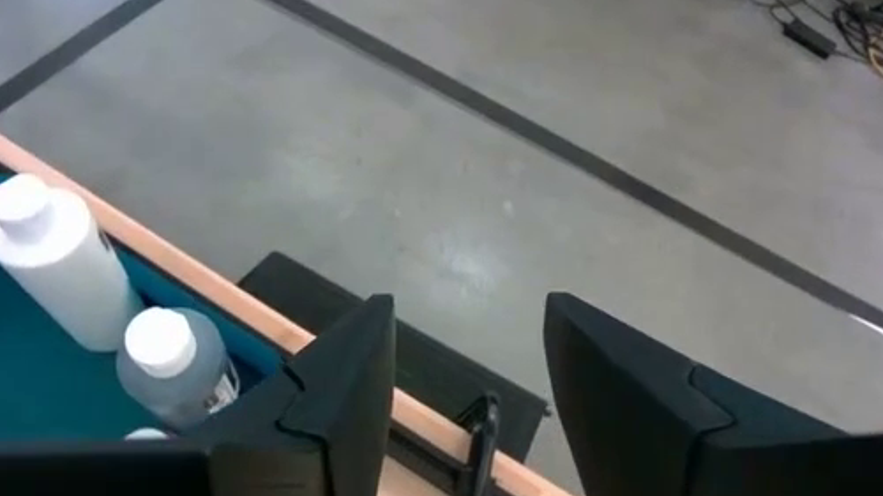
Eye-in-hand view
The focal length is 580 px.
- If I want the fingers aimed exactly at the white cap at pixel (158, 332), how do I shift them without going forward? Give it in cm. Roughly is fine. Leave out the unit. Positive means right and up.
= (-13, -8)
- What forward distance along the approach axis separates the fingertips from the white bottle at pixel (45, 239)? Give it in cm. Roughly is fine. Leave out the unit.
= 17
- After going 27 centimeters forward, am I still short of the white cap at pixel (158, 332)?
= No
- Sideways move to line up with the white bottle at pixel (45, 239), please. Give it in cm. Roughly is fine. Leave out the unit. Count right as positive.
= -21
